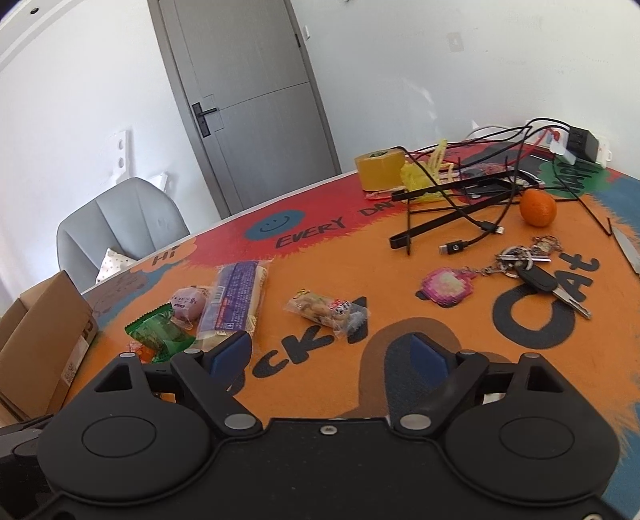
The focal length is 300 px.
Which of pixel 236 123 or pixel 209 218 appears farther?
pixel 209 218

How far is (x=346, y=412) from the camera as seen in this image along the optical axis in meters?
0.160

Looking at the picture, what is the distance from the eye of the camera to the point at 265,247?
38.1 cm

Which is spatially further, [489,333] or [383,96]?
[383,96]

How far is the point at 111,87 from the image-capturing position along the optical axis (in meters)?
1.241

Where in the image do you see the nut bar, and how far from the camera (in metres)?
(324,310), 0.218 metres

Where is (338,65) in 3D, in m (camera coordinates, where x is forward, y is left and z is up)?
(1.251, -0.048, 0.984)

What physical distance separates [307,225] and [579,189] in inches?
15.41

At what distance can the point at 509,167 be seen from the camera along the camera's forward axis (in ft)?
1.163

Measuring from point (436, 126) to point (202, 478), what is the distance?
97.4 centimetres

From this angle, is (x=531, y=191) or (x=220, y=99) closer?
(x=531, y=191)

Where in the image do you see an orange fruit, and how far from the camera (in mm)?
(538, 207), 240 mm

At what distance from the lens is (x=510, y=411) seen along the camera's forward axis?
0.175 ft

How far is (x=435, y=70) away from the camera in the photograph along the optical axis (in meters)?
0.681

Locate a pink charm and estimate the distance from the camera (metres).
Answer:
(448,286), 0.223 metres

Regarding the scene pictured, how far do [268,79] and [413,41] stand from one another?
1.183 m

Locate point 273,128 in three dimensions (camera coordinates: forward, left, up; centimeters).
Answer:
(172.7, 34.9, 84.9)

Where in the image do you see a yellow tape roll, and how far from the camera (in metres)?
(378, 168), 0.418 metres

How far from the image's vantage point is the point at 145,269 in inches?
17.76

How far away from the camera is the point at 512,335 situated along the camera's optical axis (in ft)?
0.549

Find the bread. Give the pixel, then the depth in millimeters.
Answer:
(236, 296), 248 millimeters

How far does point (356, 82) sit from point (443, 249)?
4.012 ft

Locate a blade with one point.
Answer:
[628,248]
